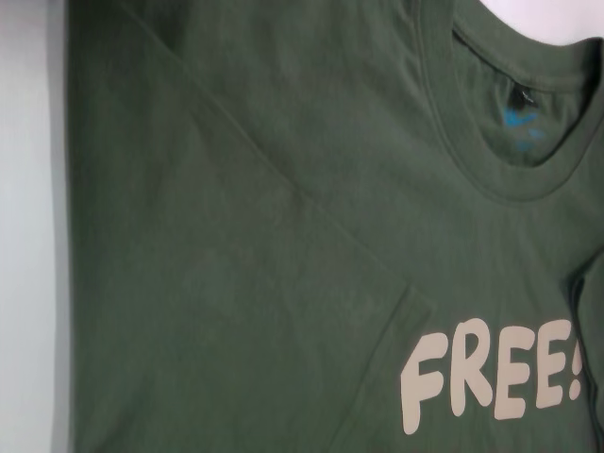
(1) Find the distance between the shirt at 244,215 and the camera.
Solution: 0.222 metres.
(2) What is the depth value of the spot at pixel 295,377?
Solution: 0.240 metres.
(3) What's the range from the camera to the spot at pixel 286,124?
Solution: 0.233 metres.
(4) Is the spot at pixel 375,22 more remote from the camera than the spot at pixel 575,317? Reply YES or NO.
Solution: NO.
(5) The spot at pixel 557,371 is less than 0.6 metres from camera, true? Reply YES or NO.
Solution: YES.
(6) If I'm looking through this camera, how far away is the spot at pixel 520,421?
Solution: 0.339 metres.
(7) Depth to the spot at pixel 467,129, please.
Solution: 0.298 metres.
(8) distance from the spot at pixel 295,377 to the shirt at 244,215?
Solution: 0.073 metres.
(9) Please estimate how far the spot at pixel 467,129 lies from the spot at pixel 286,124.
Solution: 0.113 metres.
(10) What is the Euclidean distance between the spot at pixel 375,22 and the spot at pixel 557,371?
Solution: 0.245 metres.
